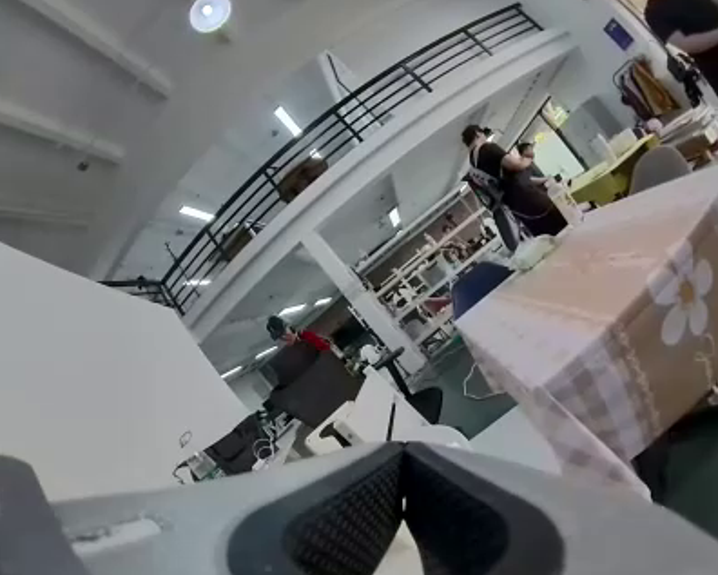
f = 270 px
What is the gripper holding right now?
Nothing visible
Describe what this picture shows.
A tilted view from above a gripper's dark fingers shows a large white indoor workspace with a cloth-covered table, shelves, several people and an upper level with a black railing.
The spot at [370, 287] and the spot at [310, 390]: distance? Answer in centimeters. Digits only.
227.6
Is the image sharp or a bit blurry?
A bit blurry
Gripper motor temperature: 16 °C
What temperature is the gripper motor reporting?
The gripper motor is reporting 16 °C.
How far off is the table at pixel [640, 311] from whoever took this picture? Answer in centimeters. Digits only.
26.7
